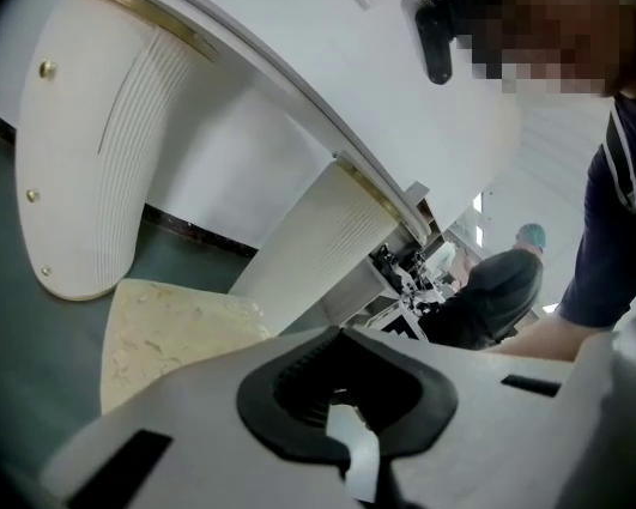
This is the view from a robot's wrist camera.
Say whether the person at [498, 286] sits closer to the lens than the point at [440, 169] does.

Yes

